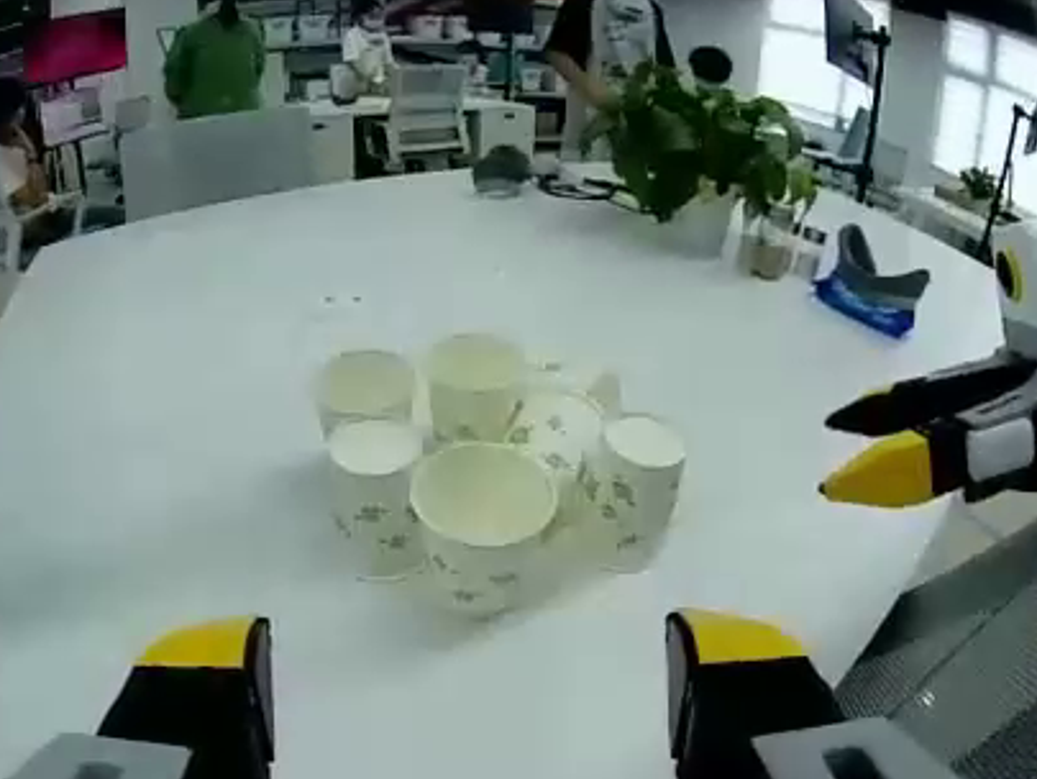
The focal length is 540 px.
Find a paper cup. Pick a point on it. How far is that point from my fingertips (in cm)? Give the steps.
Where the fingertips would meet: at (456, 576), depth ≈ 12.4 cm
Paper cup: at (480, 370), depth ≈ 36.7 cm
Ahead = object depth - fingertip depth = 36.7 - 12.4 = 24.3 cm
Right of the fingertips ≈ 1.1 cm
Down from the fingertips ≈ -4.9 cm
Straight-line distance = √(ahead² + right² + down²) = √(24.3² + 1.1² + (-4.9)²) = 24.8 cm
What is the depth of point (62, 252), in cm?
81.1
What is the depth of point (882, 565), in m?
0.30
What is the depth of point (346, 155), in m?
2.82
